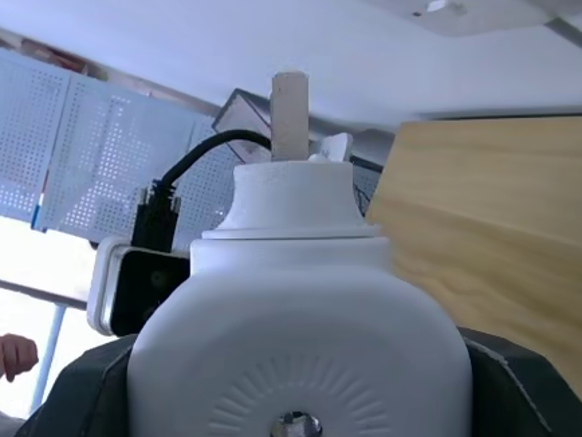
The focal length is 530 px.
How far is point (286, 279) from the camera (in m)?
0.08
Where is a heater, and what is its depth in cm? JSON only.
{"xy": [293, 426], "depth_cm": 8.5}
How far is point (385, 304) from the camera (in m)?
0.08
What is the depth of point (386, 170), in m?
0.74
